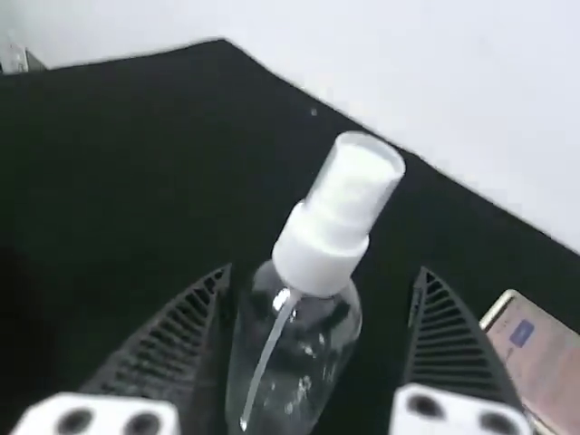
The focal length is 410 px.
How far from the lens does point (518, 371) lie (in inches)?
8.33

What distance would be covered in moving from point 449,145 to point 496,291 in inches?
6.30

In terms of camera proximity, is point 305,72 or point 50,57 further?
point 50,57

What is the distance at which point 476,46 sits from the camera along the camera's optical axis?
0.336m

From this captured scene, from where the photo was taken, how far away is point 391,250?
279mm

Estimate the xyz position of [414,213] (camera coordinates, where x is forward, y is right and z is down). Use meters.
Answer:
(0.315, 0.099, 0.000)

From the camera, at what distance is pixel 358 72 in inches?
16.14

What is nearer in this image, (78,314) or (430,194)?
(78,314)

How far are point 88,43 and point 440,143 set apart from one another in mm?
645

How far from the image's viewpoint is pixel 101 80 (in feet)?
1.218

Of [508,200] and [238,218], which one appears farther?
[508,200]

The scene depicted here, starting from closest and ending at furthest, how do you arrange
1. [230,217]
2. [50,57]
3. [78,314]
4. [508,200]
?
[78,314], [230,217], [508,200], [50,57]

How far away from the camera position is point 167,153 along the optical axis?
12.20 inches

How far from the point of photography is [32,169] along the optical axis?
0.275 meters

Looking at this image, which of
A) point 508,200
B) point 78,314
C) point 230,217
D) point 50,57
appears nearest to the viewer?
point 78,314

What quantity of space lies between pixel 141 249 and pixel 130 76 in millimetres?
217

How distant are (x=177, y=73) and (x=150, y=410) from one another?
14.77 inches

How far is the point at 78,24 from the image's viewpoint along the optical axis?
0.724 meters

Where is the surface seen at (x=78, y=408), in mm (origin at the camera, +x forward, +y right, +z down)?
(75, -38, 36)

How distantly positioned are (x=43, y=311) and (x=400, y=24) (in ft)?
1.145

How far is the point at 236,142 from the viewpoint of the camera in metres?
0.335

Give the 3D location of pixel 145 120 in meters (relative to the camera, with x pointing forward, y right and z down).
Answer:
(0.338, -0.114, -0.076)

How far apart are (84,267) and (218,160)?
12.8 cm
